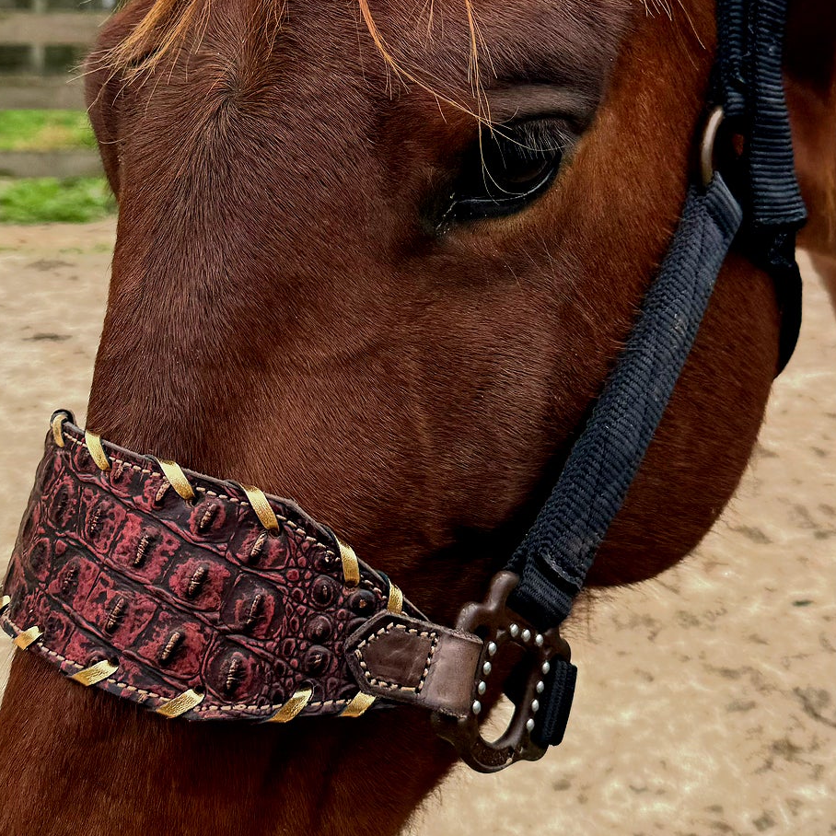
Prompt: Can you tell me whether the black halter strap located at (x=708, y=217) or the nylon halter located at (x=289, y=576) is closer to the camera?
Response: That would be the nylon halter.

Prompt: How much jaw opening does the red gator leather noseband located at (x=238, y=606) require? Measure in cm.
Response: Approximately 8.1 cm.

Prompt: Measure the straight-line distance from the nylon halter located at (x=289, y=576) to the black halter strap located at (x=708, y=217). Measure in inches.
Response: It comes to 8.9 in.

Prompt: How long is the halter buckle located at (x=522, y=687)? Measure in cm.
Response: Around 7.7 cm long.

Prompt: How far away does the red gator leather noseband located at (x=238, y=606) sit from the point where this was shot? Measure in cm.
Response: About 50.4 cm from the camera.

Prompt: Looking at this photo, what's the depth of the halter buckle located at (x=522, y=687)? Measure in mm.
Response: Close to 565 mm.

